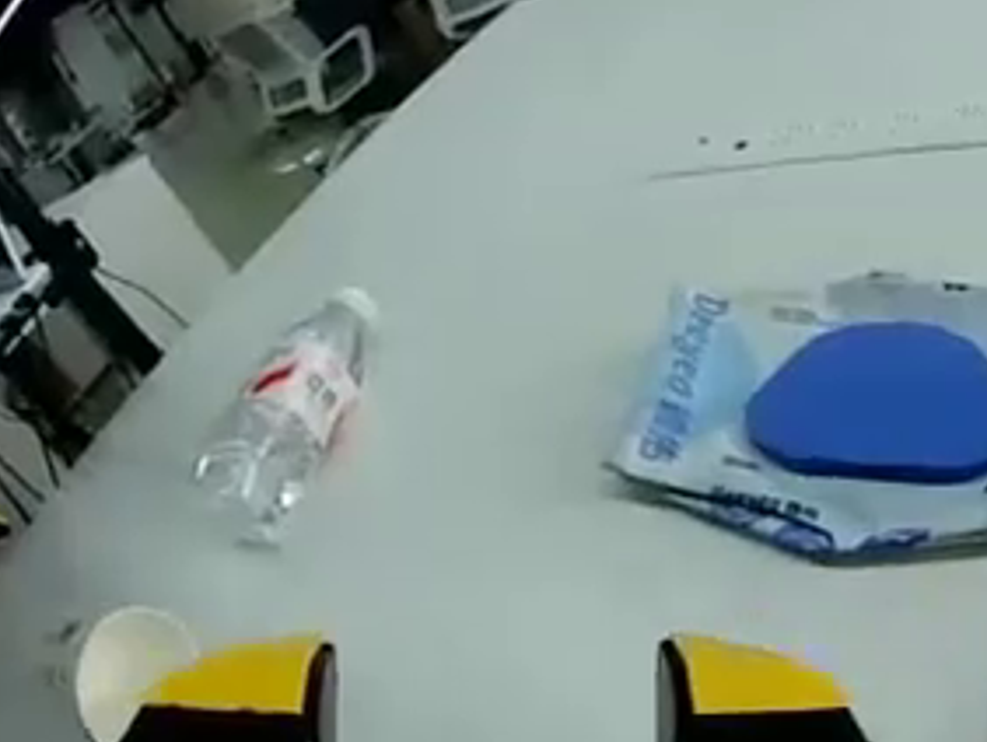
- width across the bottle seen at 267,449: 56 millimeters
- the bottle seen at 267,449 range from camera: 384 millimeters
